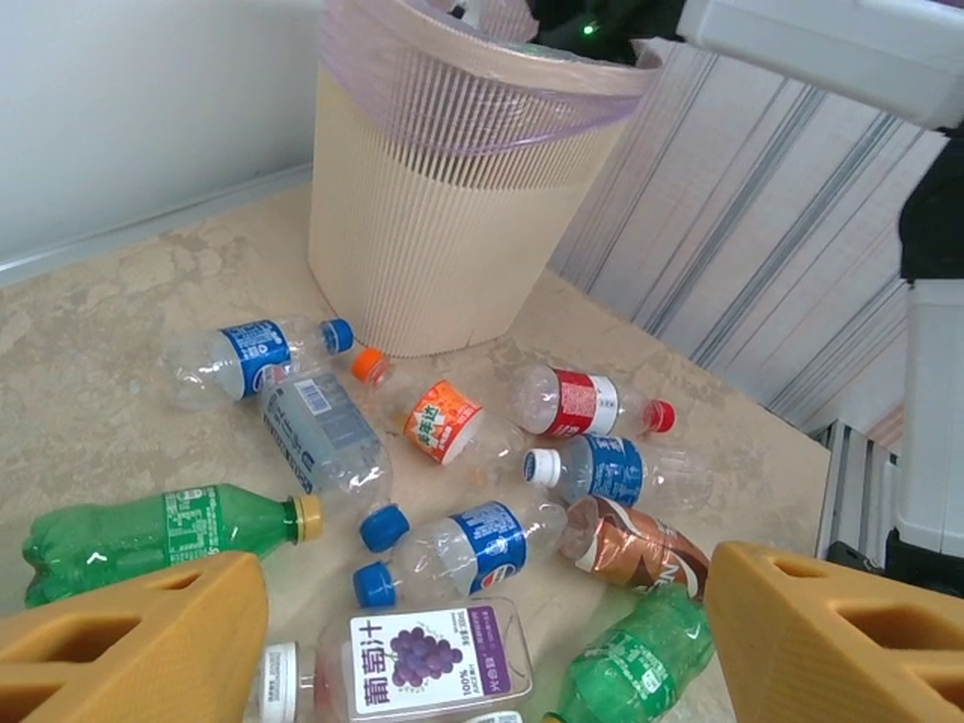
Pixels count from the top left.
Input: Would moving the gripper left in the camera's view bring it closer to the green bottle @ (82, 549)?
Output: yes
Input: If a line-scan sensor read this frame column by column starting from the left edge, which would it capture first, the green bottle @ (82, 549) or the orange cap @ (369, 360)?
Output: the green bottle
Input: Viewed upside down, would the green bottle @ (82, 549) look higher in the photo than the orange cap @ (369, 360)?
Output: yes
